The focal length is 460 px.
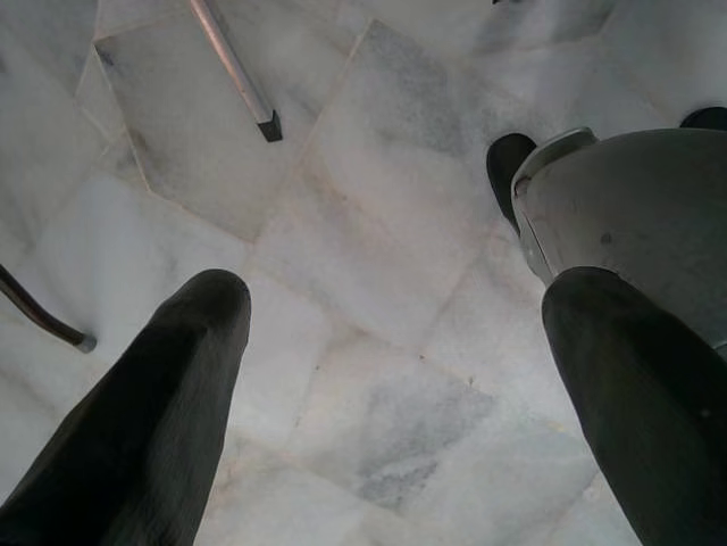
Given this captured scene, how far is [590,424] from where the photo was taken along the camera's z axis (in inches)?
3.39

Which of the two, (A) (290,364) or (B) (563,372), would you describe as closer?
(B) (563,372)

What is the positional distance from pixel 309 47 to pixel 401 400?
480 mm

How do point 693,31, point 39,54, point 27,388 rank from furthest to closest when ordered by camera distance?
point 27,388
point 39,54
point 693,31

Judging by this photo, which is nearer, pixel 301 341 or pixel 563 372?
pixel 563 372

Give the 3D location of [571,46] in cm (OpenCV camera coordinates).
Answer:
(23.7, -26.6, 52.1)

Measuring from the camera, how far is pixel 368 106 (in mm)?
566

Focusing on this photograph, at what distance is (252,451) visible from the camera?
690 mm

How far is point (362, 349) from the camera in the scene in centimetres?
63.5

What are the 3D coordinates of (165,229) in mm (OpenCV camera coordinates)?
(-278, -66, 631)

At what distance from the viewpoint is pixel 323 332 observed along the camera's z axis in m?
0.637

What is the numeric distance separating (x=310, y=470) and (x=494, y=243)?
0.427 meters

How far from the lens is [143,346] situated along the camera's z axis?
6.9cm

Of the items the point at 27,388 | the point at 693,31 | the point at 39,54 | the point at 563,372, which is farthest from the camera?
the point at 27,388

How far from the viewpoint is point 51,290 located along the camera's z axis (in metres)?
0.673

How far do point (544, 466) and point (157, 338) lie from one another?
2.255 feet

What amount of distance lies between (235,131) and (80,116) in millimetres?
220

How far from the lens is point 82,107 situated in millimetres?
607

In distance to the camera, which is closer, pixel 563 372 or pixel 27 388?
pixel 563 372

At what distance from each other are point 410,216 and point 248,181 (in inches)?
8.63

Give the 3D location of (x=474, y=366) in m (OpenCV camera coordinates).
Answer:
(0.148, 0.122, 0.621)

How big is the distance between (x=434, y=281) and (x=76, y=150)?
1.708 feet

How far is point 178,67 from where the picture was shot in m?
0.579
